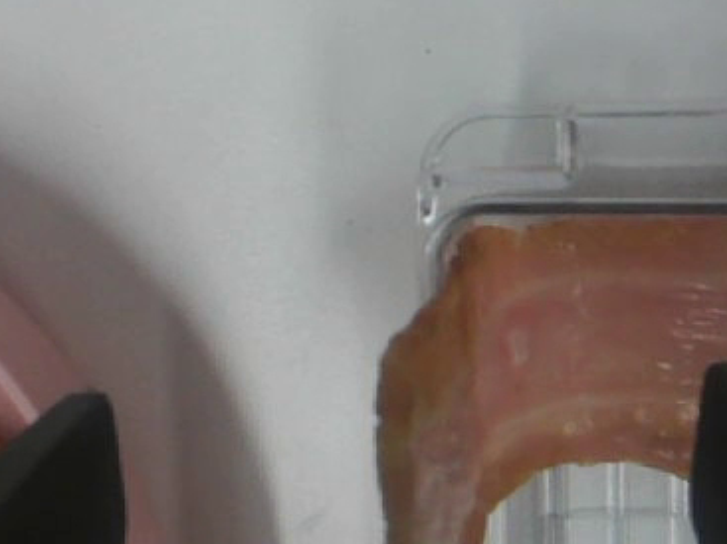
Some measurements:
Query: Is the meat strip at x=626, y=329 out past 30cm from the camera?
Result: no
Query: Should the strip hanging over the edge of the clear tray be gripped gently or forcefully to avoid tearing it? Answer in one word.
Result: Gently
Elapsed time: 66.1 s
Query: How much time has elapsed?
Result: The elapsed time is 66.1 seconds.
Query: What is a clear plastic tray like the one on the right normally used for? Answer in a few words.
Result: Holding or storing items
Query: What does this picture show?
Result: A reddish-brown strip that looks like bacon hangs over the edge of a clear plastic tray on a white surface, with a rounded pink object at the left and dark gripper fingers at the sides.
